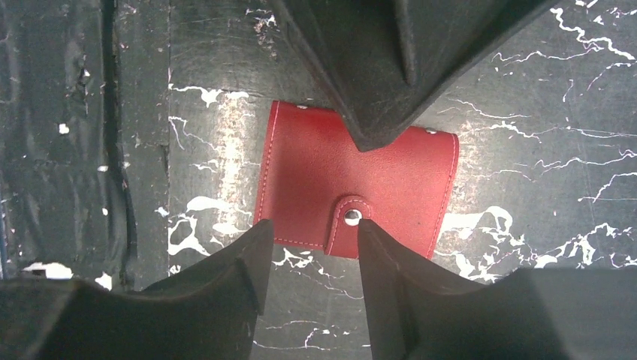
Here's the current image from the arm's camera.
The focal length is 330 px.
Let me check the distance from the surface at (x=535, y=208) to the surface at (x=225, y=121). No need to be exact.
The distance is about 8 inches.
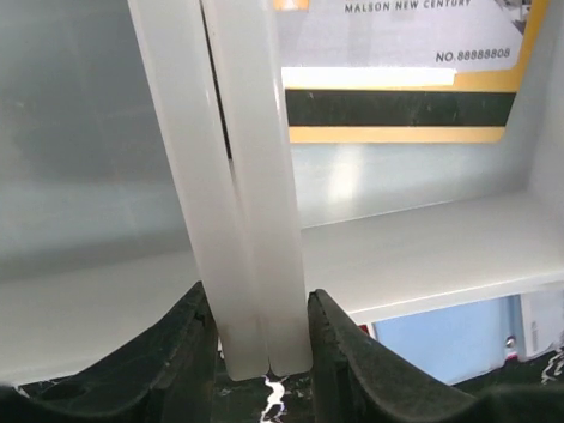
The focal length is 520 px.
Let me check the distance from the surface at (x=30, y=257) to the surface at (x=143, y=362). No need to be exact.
The distance is about 5 inches.
